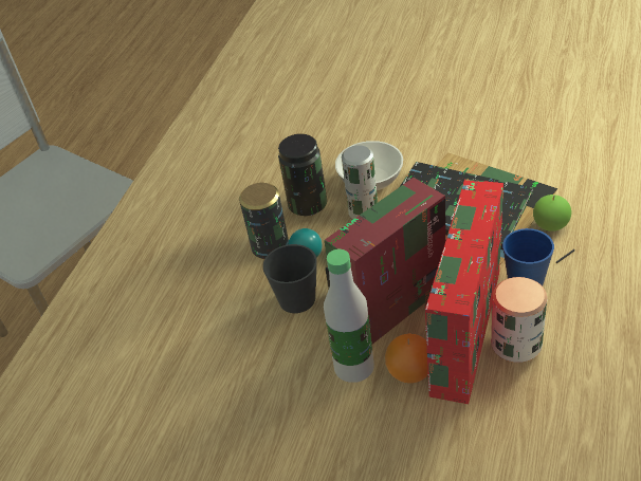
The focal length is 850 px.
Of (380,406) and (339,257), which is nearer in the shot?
(339,257)

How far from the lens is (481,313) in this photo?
1.19m

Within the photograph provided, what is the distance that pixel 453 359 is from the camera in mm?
1126

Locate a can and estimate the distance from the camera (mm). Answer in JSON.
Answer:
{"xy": [518, 319], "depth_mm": 1160}

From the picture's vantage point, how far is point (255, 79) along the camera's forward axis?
6.079 feet

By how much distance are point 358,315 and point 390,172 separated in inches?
18.76

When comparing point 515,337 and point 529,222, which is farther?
point 529,222

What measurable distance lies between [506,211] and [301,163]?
355 millimetres

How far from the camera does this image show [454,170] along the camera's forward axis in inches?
60.33

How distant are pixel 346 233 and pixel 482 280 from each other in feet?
0.65

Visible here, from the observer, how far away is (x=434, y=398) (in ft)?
3.94

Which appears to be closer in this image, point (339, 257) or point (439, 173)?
point (339, 257)

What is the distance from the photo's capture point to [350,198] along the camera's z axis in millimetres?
1451

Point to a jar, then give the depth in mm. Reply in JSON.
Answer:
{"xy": [303, 174], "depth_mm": 1442}

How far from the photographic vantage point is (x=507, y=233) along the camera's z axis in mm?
1402

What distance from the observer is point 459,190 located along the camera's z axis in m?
1.49

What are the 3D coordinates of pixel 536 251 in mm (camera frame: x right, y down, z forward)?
(336, 16, 1319)

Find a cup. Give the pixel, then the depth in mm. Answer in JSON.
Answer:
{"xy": [528, 251], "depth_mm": 1327}

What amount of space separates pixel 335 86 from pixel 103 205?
0.82 metres

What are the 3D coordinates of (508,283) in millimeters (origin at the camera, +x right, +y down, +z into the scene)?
(265, 61, 1195)

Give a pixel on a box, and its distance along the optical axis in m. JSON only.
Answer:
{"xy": [395, 252], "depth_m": 1.203}
